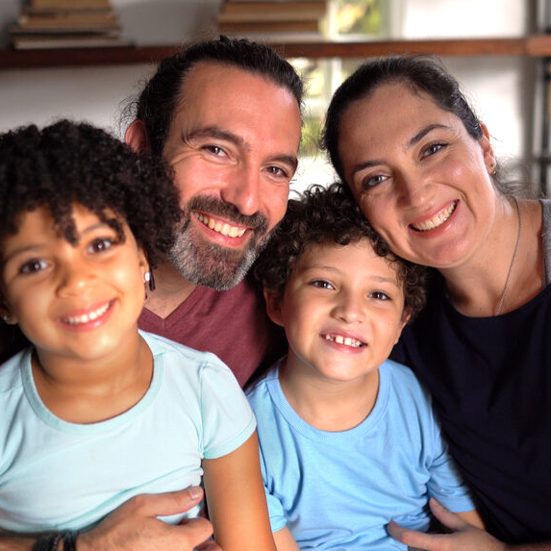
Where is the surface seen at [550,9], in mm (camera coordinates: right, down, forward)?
(1502, -1455, 3465)

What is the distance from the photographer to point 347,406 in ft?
5.00

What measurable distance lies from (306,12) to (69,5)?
1083mm

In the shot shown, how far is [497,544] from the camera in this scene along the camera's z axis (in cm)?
143

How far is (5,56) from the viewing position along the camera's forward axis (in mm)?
2949

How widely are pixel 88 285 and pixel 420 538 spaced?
37.3 inches

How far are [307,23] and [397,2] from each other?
0.89m

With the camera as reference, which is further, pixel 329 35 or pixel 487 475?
pixel 329 35

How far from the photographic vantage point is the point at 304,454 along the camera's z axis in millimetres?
1467

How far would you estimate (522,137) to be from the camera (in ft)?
12.2

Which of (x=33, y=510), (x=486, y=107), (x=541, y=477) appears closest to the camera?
(x=33, y=510)

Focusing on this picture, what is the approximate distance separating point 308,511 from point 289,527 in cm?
6

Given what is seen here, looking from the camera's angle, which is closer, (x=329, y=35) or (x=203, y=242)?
(x=203, y=242)

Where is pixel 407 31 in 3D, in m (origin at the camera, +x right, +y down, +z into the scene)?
(0.74, -1.37, 3.56)

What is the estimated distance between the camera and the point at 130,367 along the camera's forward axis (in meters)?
1.17

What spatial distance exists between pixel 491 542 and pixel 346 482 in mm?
345

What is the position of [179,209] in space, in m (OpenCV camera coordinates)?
(-0.20, -0.14, 1.31)

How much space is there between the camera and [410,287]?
1519 mm

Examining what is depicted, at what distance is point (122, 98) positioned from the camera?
3.43 m

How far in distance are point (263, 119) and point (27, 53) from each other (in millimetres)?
1959

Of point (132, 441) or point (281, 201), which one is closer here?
point (132, 441)

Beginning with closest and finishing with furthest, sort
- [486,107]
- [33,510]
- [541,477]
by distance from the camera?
1. [33,510]
2. [541,477]
3. [486,107]

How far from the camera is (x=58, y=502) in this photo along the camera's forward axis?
1.11 m
